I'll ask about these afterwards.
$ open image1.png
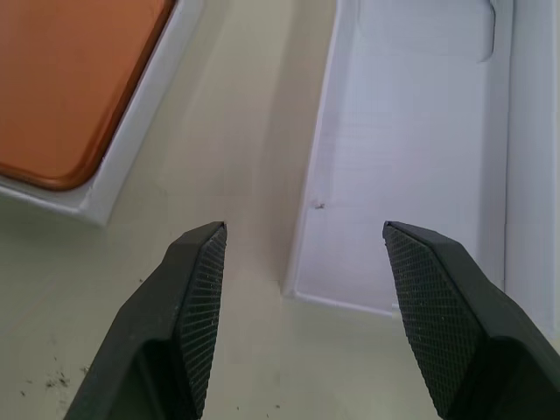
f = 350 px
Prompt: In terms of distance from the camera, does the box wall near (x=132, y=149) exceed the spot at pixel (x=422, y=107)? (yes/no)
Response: no

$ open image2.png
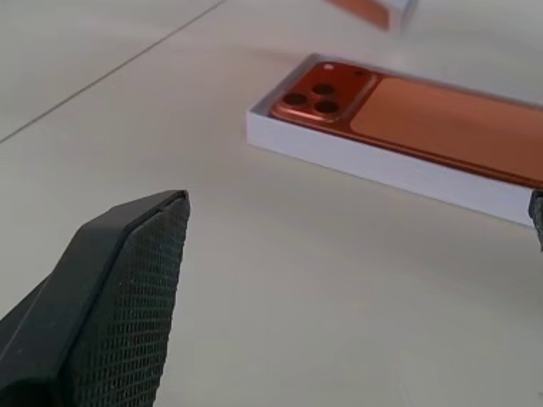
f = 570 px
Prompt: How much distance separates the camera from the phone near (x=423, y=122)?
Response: 30.5 centimetres

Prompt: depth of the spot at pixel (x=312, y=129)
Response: 30.0 centimetres

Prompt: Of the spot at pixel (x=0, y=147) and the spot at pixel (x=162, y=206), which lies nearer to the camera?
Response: the spot at pixel (x=162, y=206)

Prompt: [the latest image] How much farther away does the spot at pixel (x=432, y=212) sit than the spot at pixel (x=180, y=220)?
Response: 17.4 centimetres

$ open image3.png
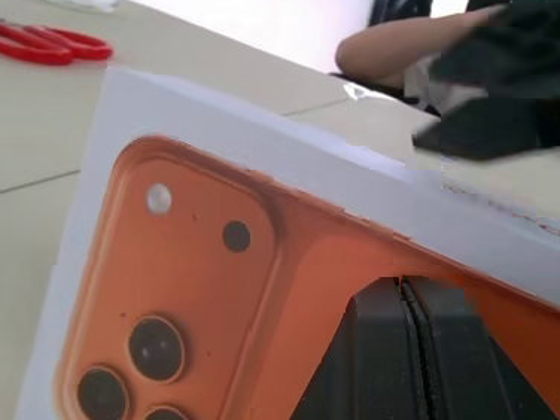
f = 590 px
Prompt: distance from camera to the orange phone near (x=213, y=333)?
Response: 13.1 centimetres

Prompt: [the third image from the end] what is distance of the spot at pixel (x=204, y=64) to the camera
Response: 17.4 centimetres

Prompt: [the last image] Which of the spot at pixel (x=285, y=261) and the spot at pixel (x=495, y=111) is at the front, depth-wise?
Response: the spot at pixel (x=285, y=261)

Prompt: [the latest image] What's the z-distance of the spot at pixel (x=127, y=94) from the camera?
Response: 13.9 centimetres

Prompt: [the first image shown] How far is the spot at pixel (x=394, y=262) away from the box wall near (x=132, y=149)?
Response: 11.9 centimetres

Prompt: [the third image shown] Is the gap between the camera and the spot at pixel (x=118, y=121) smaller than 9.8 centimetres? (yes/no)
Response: no

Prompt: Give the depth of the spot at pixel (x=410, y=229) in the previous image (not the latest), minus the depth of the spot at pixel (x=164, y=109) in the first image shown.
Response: 10.2 centimetres

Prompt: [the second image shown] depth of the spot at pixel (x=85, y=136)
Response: 32.9 centimetres

